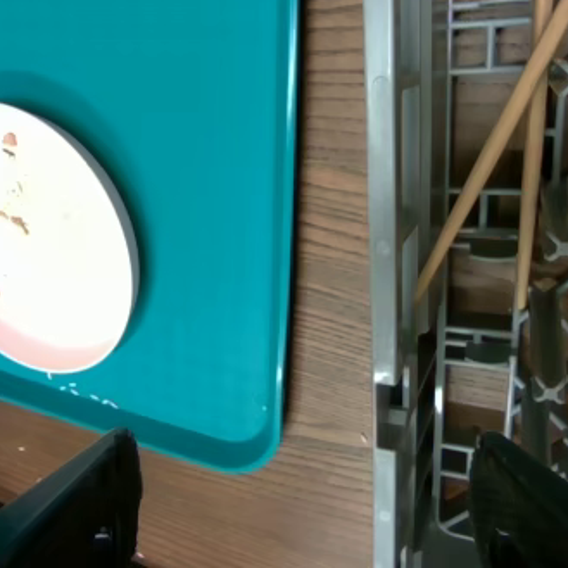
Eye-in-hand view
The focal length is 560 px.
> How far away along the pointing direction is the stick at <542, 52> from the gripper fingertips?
About 13.2 centimetres along the axis.
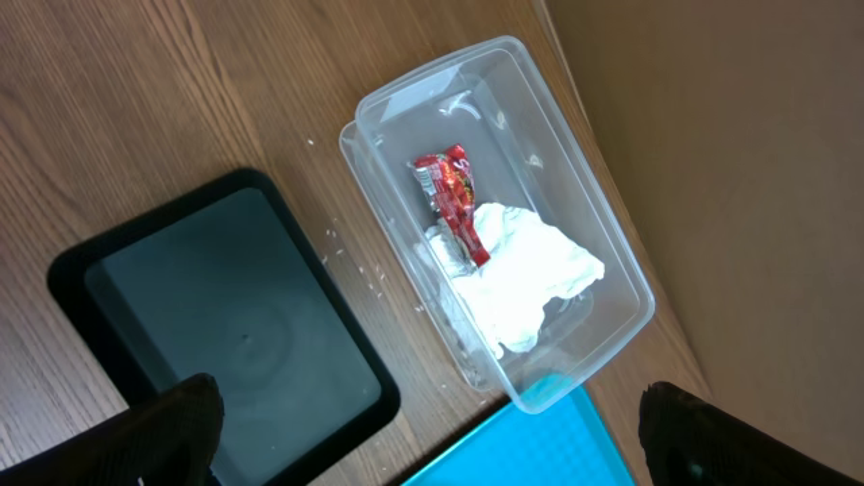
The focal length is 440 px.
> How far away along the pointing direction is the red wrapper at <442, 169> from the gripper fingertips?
About 38.7 centimetres along the axis.
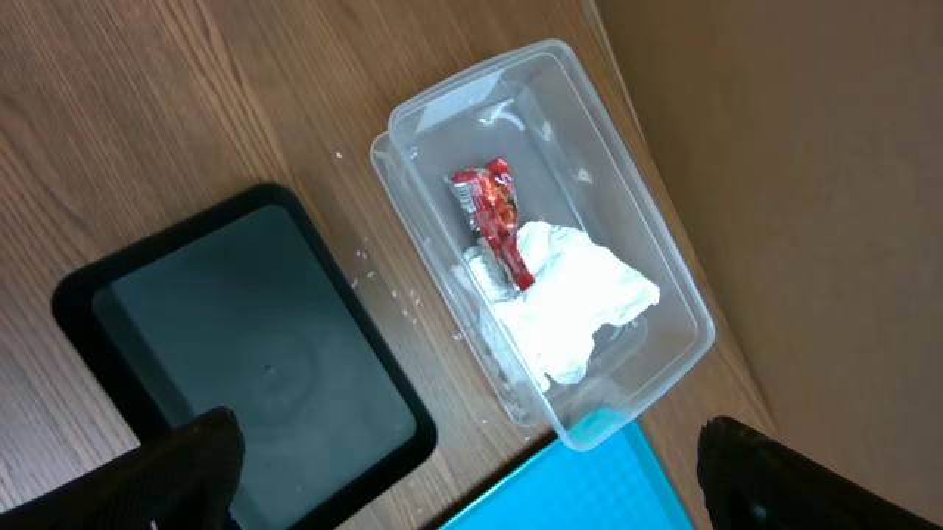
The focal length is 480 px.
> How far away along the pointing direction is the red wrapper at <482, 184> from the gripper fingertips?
About 38.7 centimetres along the axis.
